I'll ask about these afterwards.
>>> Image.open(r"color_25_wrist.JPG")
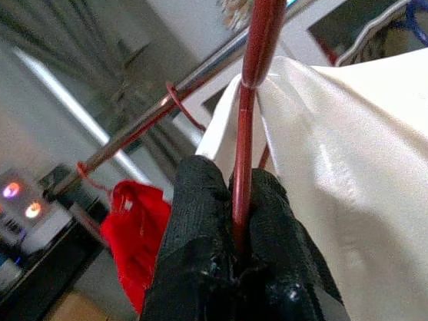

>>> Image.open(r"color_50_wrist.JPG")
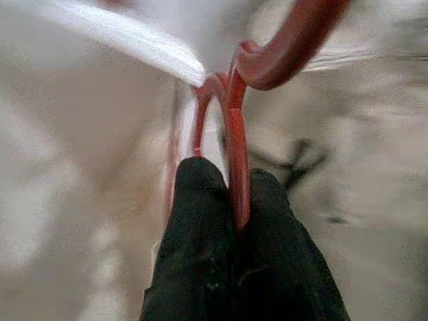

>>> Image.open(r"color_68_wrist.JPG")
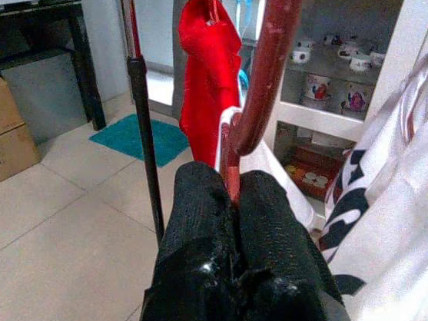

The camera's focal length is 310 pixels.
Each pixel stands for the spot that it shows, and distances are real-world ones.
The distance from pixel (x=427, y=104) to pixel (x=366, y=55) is 57.1 centimetres.
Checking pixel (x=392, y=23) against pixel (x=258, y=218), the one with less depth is pixel (x=258, y=218).
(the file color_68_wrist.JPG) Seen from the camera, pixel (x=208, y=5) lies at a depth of 42.4 centimetres.
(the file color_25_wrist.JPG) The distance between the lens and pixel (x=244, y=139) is 8.0 centimetres.
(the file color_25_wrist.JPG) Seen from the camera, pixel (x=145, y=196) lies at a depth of 63.3 centimetres.
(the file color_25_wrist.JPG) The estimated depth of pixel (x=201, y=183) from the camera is 7.5 centimetres.
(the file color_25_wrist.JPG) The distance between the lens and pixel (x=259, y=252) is 6.1 centimetres.
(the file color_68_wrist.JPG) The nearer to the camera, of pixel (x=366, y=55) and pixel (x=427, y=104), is pixel (x=427, y=104).
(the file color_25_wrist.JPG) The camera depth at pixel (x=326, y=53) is 77.7 centimetres.
